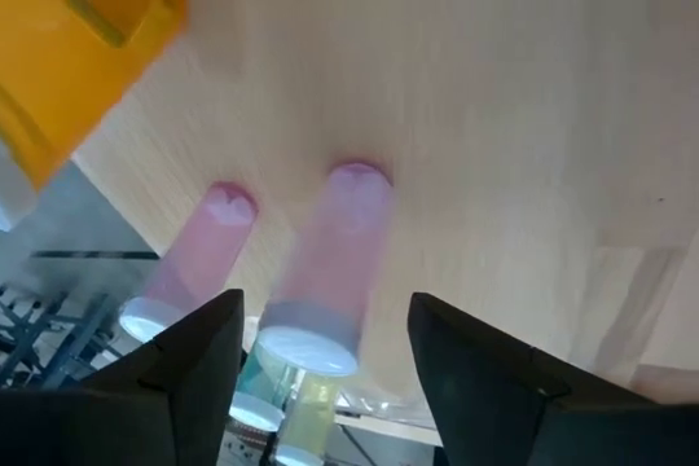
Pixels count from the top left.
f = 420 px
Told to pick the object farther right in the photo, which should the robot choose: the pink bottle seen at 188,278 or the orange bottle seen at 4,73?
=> the pink bottle
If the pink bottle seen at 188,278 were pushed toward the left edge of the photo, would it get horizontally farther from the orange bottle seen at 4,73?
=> no
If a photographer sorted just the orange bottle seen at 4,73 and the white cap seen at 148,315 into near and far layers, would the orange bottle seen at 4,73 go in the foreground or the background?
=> the foreground
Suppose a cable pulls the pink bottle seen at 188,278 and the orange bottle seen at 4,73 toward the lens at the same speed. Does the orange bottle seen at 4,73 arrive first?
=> yes
